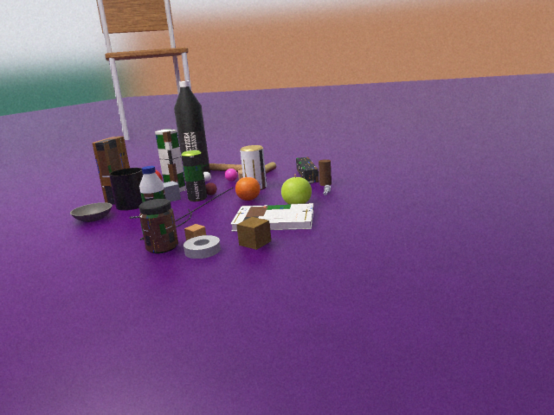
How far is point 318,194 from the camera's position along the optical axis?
117.2 centimetres

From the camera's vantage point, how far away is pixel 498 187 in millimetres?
1110

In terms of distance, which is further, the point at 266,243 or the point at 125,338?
the point at 266,243

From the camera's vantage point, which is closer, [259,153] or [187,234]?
[187,234]

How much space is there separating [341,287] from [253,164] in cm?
61.1

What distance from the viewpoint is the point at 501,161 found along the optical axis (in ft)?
4.423

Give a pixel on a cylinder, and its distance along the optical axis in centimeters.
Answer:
[325, 172], 123.5 centimeters

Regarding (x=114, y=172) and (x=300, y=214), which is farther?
(x=114, y=172)

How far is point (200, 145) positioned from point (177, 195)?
0.251 meters

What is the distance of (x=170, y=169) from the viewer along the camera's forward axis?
128.0cm

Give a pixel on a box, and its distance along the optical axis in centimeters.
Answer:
[307, 169], 127.7 centimeters

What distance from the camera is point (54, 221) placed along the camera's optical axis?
113.8 centimetres

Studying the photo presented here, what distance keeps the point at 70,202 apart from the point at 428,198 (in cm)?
100.9

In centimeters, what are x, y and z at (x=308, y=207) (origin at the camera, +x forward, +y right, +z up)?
(102.9, 7.4, 0.1)

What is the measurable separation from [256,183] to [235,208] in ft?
0.301

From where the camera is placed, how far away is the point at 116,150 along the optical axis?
1.242 metres

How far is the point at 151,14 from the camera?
2651 millimetres

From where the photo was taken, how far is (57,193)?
55.95 inches

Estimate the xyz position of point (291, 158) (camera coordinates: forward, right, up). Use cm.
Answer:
(162.9, 5.3, 18.2)
